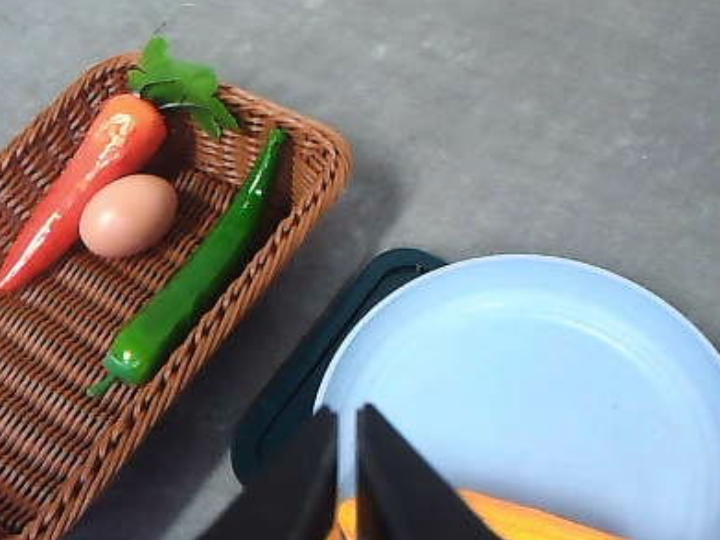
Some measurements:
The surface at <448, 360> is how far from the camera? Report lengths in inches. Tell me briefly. That's 17.3 inches.
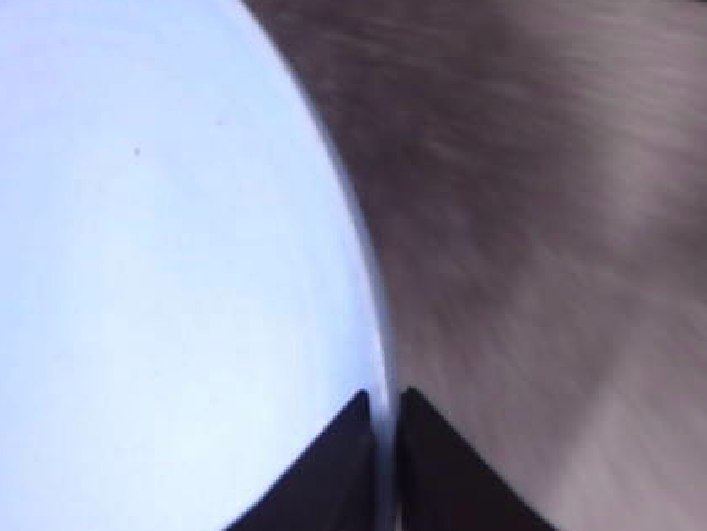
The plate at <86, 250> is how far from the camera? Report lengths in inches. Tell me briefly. That's 6.5 inches.
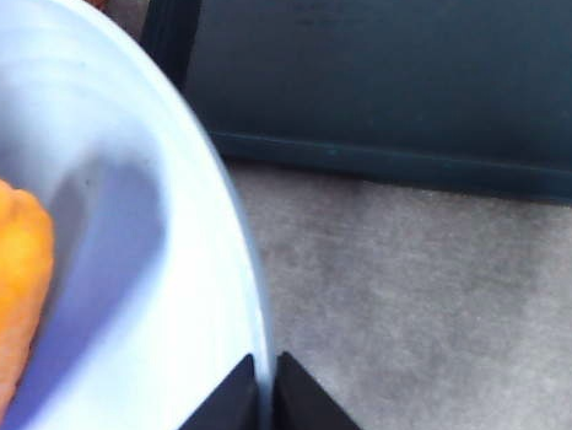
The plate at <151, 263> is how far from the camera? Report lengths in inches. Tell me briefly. That's 5.6 inches.
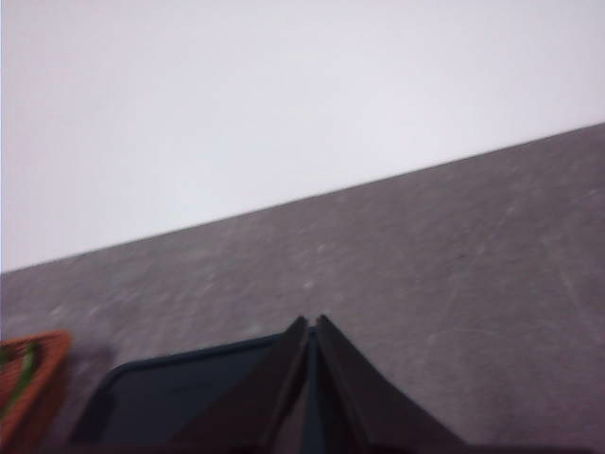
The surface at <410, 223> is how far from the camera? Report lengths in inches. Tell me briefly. That's 24.1 inches.
